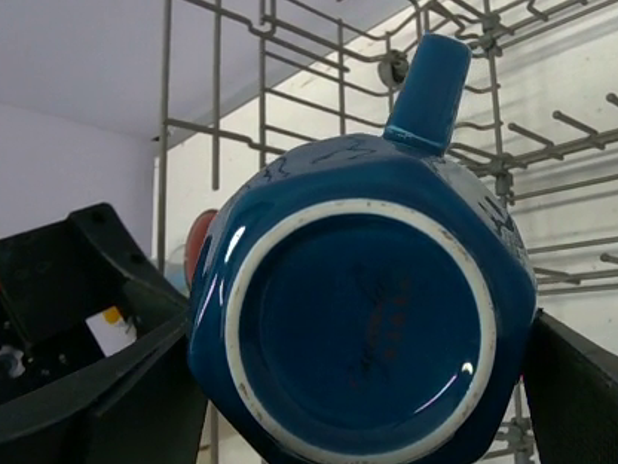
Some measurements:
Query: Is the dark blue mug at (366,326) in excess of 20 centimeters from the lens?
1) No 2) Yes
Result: 1)
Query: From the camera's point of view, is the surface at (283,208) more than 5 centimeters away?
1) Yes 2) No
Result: 1)
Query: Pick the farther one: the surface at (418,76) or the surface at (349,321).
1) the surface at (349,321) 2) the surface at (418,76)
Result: 2)
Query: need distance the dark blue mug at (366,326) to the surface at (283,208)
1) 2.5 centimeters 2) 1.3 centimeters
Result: 1)
